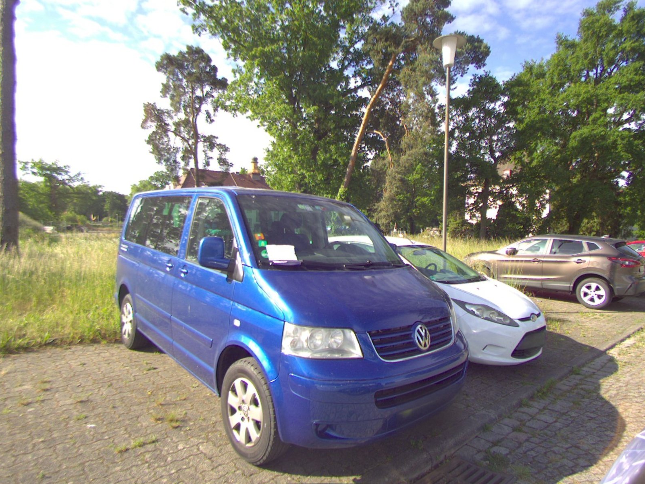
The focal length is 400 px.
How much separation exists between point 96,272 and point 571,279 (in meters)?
9.80

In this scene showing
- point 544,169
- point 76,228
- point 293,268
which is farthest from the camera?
point 544,169

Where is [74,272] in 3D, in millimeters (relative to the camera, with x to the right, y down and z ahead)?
(-3967, 464, 6473)

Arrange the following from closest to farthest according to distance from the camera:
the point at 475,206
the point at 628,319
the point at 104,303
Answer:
1. the point at 104,303
2. the point at 628,319
3. the point at 475,206

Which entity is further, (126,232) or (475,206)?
(475,206)

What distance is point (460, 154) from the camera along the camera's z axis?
37784mm

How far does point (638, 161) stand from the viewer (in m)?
42.2

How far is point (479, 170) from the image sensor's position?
43.0 metres

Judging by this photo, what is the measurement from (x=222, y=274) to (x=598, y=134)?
157 ft

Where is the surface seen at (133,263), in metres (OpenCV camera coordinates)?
(-2.29, 0.25, 4.87)

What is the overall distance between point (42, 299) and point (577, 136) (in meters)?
50.4

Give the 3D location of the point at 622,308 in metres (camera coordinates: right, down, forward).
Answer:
(6.67, 1.42, 8.83)

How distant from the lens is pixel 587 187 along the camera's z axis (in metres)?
41.8

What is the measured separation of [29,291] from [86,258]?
107 cm

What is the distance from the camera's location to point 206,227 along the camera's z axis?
3.70 m

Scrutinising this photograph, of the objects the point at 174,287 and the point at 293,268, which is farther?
the point at 174,287

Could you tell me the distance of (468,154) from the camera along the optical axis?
3655 cm

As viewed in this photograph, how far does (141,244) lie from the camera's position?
477 cm

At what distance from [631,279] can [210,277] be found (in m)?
9.14

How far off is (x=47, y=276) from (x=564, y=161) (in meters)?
50.2

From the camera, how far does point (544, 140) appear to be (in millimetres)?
47125

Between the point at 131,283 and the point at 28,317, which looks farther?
the point at 28,317

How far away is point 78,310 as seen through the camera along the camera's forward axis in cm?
581
